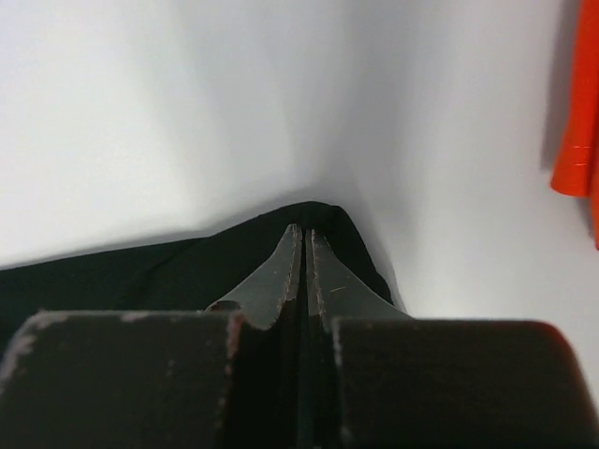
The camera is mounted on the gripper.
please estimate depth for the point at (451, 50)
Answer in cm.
approximately 13 centimetres
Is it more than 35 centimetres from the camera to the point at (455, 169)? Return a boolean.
false
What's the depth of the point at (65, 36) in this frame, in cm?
approximately 19 centimetres
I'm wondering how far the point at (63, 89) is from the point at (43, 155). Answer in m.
approximately 0.05 metres
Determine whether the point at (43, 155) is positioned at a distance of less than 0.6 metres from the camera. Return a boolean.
true
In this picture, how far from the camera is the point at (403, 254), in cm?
approximately 17 centimetres
